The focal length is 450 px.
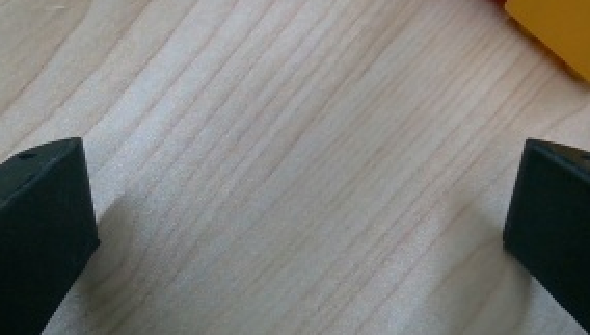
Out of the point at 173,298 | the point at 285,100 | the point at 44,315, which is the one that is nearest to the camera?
the point at 44,315

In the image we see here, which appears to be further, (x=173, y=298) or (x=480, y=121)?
(x=480, y=121)

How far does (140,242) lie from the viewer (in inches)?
3.66

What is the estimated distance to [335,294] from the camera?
0.301 ft

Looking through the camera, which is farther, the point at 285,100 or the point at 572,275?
the point at 285,100

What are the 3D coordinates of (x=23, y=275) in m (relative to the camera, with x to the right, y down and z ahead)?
(-0.038, 0.015, 0.060)

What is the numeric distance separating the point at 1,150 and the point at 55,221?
44 millimetres

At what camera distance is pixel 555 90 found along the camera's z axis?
0.116m

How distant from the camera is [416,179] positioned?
0.104 m

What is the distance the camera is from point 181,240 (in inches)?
3.69

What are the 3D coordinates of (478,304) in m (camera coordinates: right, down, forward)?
(0.037, 0.028, 0.093)

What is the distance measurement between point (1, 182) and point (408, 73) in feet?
0.302

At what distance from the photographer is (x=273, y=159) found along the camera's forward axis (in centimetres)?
10.3

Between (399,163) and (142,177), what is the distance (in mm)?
58

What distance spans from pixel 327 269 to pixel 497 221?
0.130ft

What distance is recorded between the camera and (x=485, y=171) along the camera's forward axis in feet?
0.347

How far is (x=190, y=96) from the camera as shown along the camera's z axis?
0.108 metres

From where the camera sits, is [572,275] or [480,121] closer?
[572,275]

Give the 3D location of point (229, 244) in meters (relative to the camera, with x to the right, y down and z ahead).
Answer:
(-0.014, 0.016, 0.094)

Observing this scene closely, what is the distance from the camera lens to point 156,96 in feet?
0.351

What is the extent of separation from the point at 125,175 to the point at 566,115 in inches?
4.18

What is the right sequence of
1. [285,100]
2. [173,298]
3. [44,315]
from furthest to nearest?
[285,100], [173,298], [44,315]

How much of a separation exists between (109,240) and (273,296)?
1.44 inches
